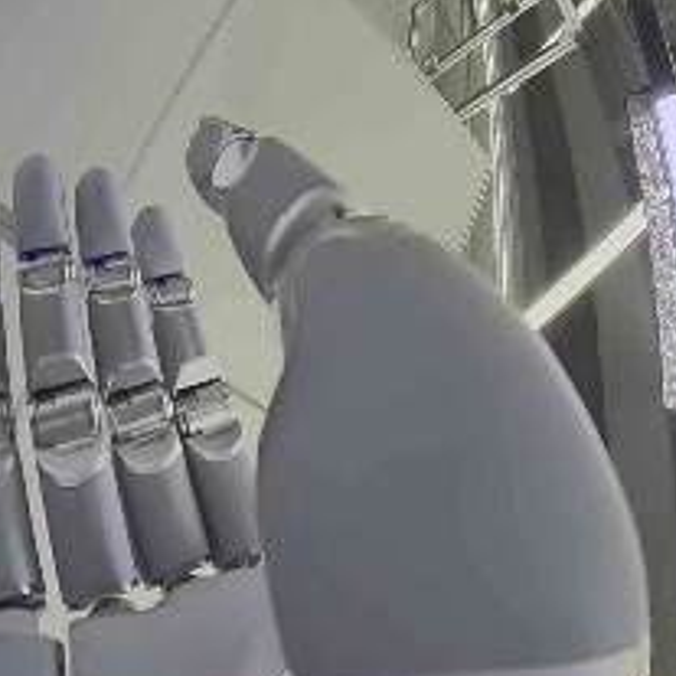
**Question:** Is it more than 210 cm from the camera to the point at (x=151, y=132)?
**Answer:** No

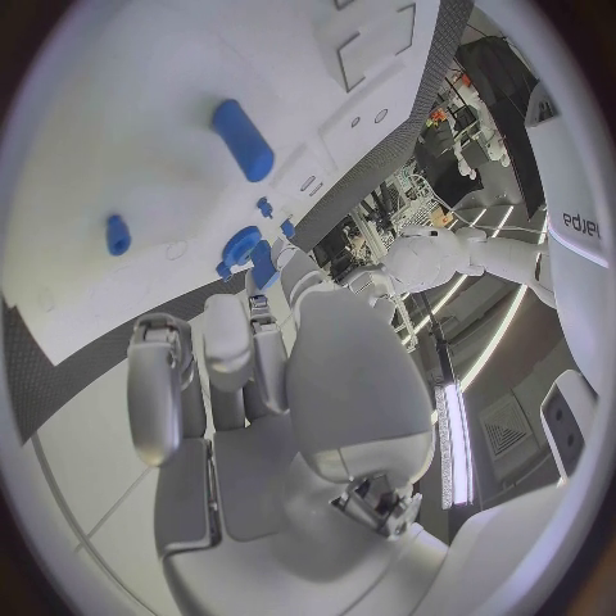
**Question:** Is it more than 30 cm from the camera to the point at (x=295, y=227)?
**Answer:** Yes

